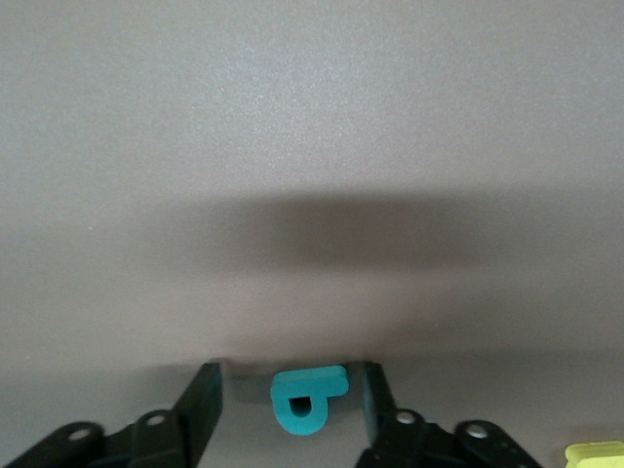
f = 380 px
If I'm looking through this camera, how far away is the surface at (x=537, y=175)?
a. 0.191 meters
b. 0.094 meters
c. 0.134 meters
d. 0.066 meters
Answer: c. 0.134 meters
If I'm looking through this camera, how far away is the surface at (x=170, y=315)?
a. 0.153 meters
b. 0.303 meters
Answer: a. 0.153 meters
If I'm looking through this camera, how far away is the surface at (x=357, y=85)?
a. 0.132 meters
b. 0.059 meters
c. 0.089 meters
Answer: a. 0.132 meters
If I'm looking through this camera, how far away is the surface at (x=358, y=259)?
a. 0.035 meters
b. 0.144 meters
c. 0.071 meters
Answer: b. 0.144 meters
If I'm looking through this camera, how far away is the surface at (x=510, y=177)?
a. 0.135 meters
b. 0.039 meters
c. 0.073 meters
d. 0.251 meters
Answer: a. 0.135 meters
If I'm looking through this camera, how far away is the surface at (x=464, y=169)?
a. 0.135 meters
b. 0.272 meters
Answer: a. 0.135 meters
